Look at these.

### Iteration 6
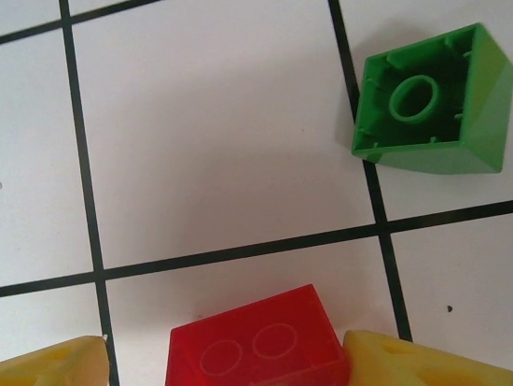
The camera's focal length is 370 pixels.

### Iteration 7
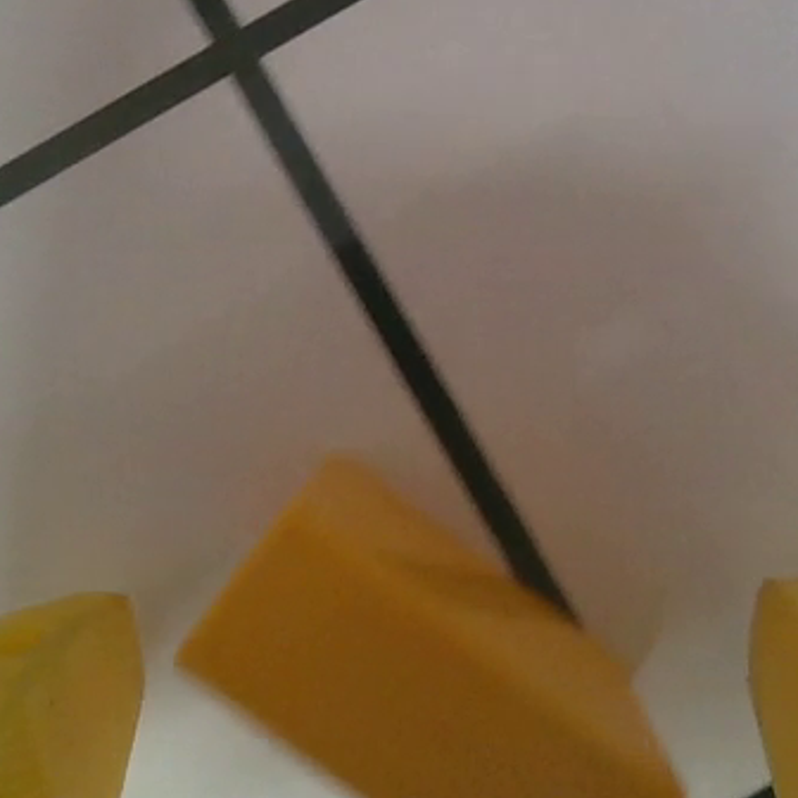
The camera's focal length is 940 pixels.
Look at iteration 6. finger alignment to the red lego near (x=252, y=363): right: 7mm / down: 1mm

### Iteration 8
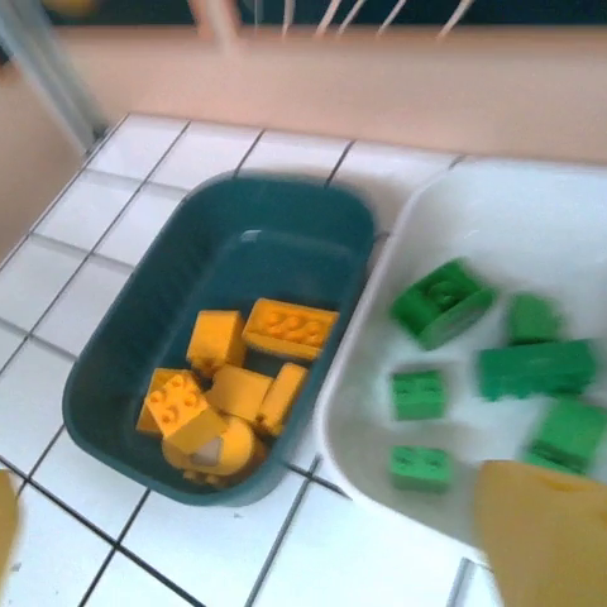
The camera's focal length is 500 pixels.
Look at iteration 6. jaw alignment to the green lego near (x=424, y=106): right: 60mm / up: 53mm
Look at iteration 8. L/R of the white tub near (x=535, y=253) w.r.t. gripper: right
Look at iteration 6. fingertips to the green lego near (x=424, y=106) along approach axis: 43mm
